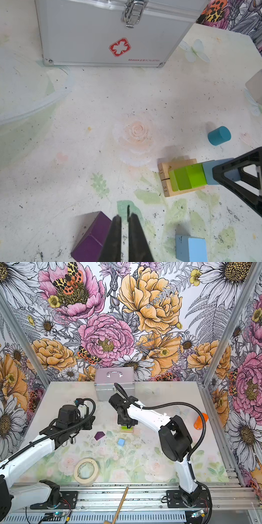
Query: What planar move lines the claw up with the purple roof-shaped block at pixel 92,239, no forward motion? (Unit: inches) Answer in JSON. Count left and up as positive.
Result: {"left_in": 1.5, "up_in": -4.1}
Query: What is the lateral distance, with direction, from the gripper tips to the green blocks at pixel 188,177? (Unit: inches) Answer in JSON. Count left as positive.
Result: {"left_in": -3.5}
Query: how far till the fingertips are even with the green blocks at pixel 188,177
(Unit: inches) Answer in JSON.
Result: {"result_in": 4.8}
